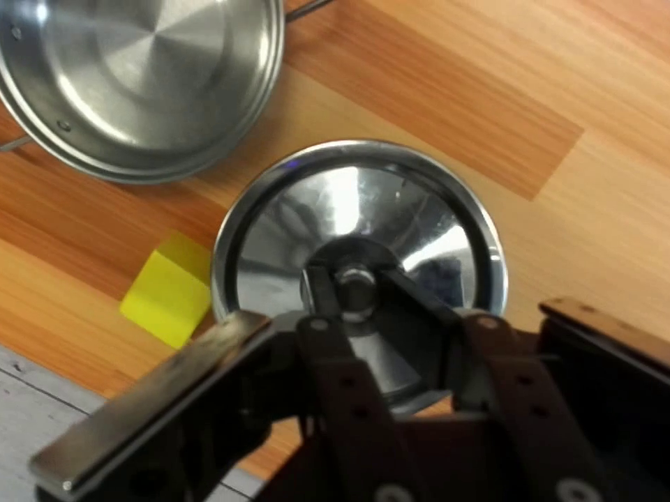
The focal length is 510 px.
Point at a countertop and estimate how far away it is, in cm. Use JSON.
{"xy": [604, 209], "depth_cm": 19.6}
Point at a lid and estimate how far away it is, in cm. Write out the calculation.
Pixel: (342, 209)
Edge pixels: (220, 230), (492, 226)
Size in the image = √((492 - 220)² + (230 - 226)²) = 272 px
Real size ≈ 9.0 cm
Depth = focal length × real size / size in the image = 510 × 9.0 / 272 = 16.9 cm
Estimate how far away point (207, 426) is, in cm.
10.0
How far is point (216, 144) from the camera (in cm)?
18.4
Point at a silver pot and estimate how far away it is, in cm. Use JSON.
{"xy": [136, 83], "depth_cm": 19.7}
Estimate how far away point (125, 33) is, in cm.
19.2
